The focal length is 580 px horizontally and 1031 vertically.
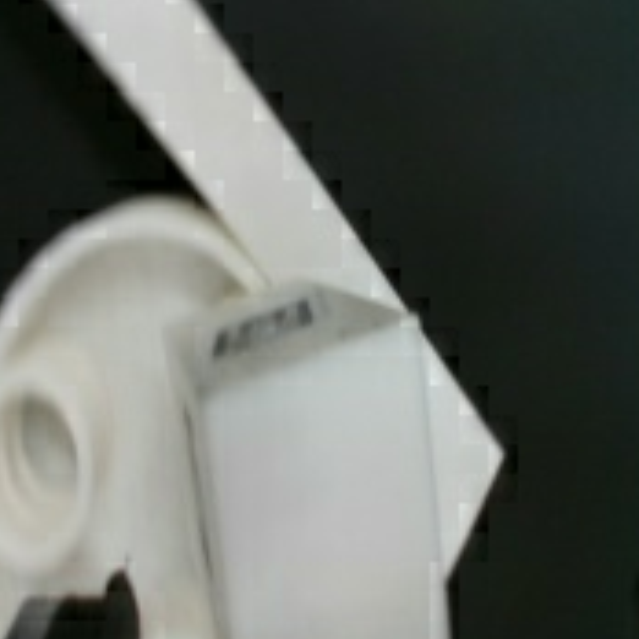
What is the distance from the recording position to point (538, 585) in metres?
0.204

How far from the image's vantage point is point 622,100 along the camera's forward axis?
7.35 inches

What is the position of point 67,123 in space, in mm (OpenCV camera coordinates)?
(-74, -32, 175)

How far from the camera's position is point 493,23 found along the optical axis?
0.181m

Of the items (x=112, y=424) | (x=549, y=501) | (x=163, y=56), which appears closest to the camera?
(x=163, y=56)

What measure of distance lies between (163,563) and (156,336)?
0.041 m

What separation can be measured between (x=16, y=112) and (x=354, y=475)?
0.435ft

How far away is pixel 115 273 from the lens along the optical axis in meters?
0.166

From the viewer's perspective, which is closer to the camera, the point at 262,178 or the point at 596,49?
the point at 262,178

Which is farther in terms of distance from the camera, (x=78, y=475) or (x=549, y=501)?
(x=549, y=501)

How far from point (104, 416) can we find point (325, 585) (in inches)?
3.98

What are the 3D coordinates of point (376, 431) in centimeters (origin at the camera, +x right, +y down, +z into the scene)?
(0.9, 1.0, 9.2)

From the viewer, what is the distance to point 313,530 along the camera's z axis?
0.305 ft

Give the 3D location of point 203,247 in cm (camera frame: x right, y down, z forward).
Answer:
(-3.0, -1.1, 15.4)

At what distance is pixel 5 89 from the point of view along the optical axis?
0.566 ft

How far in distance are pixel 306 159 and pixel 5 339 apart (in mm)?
87

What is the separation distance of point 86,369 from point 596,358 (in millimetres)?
164

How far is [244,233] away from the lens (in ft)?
0.500

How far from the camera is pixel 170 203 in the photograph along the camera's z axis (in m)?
0.179

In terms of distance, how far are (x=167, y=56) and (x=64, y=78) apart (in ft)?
0.150

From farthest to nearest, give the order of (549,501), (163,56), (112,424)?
1. (549,501)
2. (112,424)
3. (163,56)

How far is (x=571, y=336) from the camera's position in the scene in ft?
0.636
